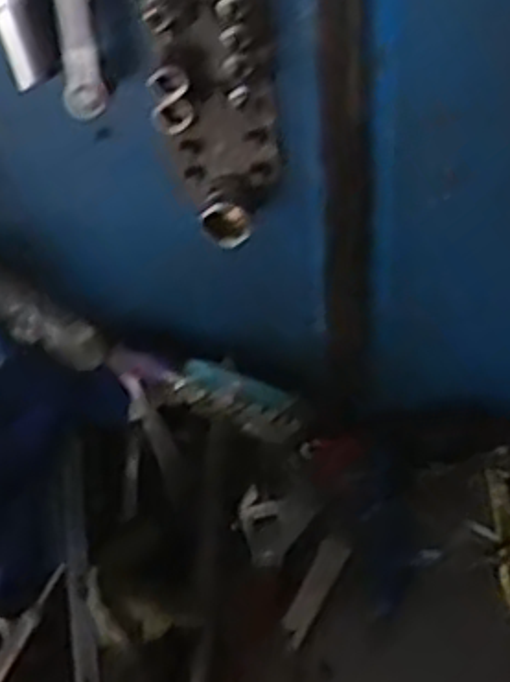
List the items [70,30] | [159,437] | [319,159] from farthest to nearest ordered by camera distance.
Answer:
1. [159,437]
2. [319,159]
3. [70,30]

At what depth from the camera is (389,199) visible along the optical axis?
0.748 m

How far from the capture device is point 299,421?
0.835 m

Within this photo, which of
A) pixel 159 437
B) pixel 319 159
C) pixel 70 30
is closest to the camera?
pixel 70 30

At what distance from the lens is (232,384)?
0.813 metres

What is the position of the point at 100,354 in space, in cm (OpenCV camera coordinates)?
(-11.1, 1.0, 78.8)

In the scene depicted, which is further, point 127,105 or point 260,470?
point 260,470

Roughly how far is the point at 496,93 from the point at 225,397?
0.298m

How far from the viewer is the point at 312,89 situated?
2.152 feet

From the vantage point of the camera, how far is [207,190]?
0.714m

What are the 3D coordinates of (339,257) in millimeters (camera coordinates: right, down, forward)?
(59, -58, 754)

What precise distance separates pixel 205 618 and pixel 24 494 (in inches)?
5.75

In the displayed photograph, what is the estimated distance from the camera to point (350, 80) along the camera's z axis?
2.131 feet

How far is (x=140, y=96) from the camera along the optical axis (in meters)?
0.654

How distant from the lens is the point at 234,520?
807 millimetres

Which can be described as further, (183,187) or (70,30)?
(183,187)

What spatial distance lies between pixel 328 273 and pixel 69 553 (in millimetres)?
256

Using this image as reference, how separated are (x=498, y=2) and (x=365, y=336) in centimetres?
25.6

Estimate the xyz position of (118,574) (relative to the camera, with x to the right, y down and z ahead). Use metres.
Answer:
(-0.083, 0.142, 0.670)

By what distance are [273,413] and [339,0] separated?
0.333 m

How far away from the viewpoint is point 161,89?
2.107 feet

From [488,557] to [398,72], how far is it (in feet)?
1.126
